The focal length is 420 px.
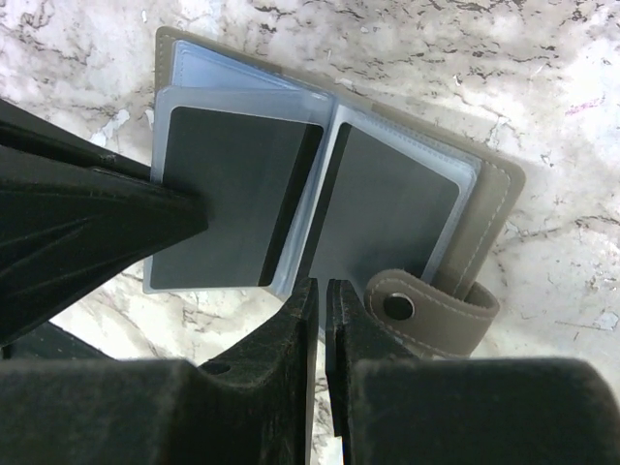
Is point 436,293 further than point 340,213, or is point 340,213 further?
point 340,213

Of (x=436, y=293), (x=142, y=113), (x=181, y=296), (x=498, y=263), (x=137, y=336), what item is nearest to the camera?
(x=436, y=293)

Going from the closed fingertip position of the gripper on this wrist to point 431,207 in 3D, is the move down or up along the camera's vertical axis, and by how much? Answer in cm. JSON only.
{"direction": "up", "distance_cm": 2.8}

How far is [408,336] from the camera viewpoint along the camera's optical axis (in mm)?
130

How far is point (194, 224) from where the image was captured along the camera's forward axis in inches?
6.20

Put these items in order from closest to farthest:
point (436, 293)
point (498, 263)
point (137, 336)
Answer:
point (436, 293) → point (498, 263) → point (137, 336)

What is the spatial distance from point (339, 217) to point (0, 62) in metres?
0.217

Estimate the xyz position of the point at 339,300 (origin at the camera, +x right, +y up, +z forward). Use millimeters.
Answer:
(8, -19, 117)

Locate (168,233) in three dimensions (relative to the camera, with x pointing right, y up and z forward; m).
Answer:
(-0.050, -0.001, 0.153)

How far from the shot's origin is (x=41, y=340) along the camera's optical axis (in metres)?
0.335

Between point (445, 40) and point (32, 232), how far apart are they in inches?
5.50

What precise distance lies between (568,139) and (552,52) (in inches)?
1.10

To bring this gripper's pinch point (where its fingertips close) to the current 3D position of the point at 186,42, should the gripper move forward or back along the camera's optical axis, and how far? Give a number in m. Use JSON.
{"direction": "forward", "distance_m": 0.027}

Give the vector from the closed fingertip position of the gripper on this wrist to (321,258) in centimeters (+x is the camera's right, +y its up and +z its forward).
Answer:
(-0.1, 0.9, 2.5)

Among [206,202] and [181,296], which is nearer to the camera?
[206,202]

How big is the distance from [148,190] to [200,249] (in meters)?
0.039

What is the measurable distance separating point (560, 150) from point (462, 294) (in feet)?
0.191

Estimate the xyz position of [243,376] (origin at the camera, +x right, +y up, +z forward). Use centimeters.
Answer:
(-1.1, -2.3, 6.9)

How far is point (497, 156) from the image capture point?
14.2 centimetres

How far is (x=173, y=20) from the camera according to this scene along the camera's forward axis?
185 millimetres

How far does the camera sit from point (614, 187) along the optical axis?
0.423 ft

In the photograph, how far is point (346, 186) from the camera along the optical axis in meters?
0.157

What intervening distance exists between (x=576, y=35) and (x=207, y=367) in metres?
0.138

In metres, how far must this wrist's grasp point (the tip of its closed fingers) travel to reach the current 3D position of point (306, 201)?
0.040

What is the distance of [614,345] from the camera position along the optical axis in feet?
0.476

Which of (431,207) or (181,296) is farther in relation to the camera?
(181,296)

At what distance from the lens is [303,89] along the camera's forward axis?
151mm
